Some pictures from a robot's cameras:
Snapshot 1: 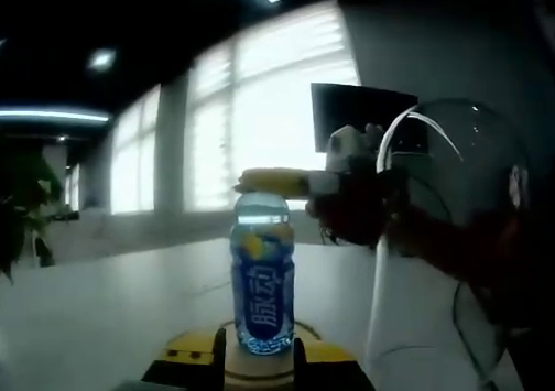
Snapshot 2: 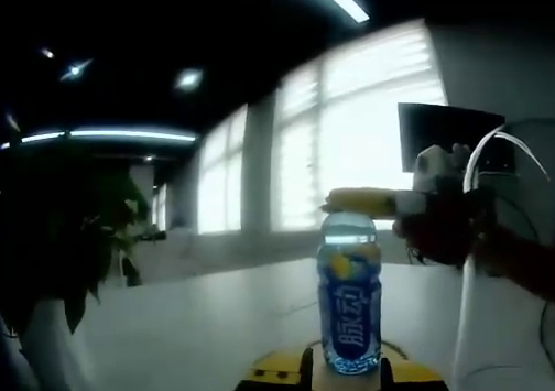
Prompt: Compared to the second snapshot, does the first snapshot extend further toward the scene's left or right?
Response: right

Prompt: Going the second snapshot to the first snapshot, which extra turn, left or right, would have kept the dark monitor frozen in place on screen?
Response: left

